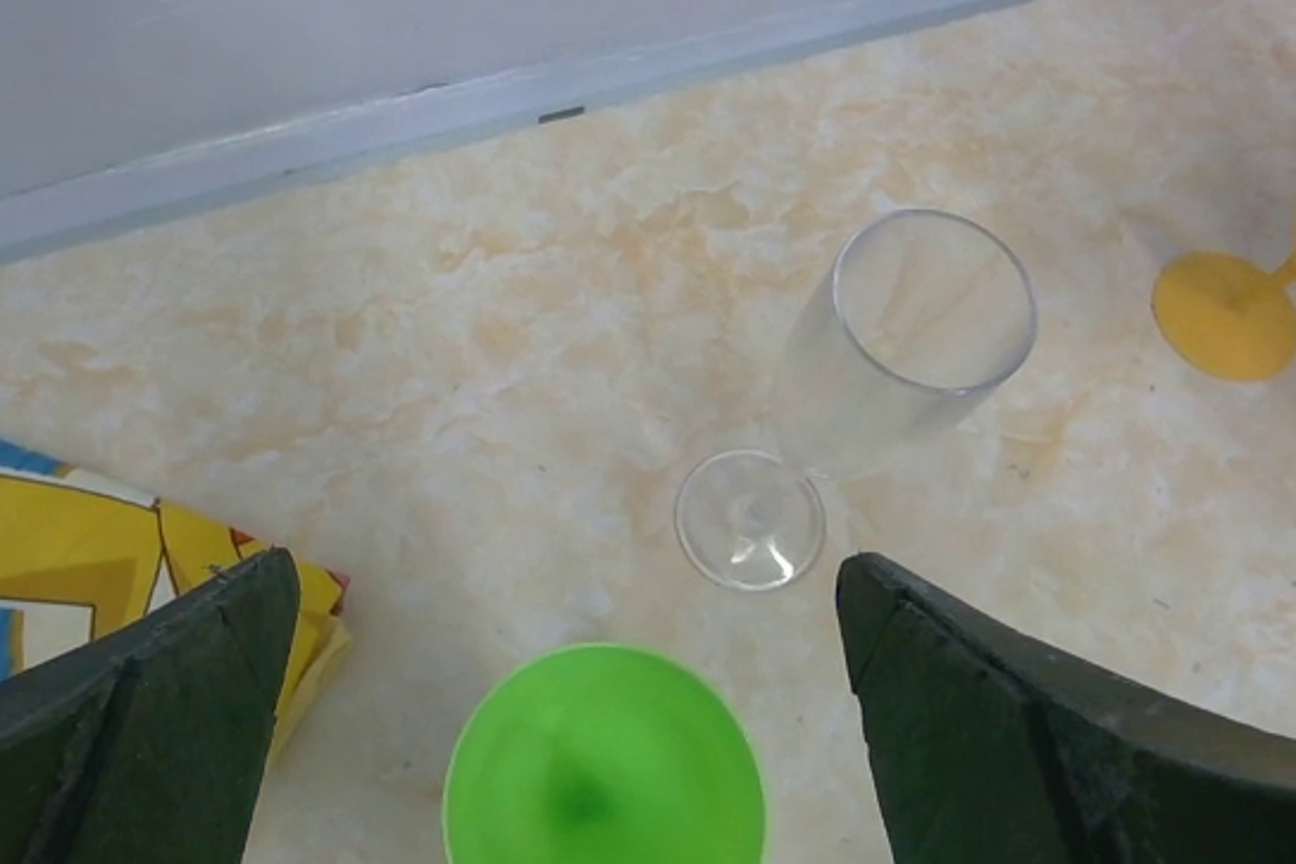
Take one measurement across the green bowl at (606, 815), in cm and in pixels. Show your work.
True size ≈ 8.0 cm
Opposite edges: (444, 818), (763, 818)
Size in the image = 763 - 444 = 319 px
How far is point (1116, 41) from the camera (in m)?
0.538
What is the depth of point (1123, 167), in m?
0.508
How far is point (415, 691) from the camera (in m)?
0.401
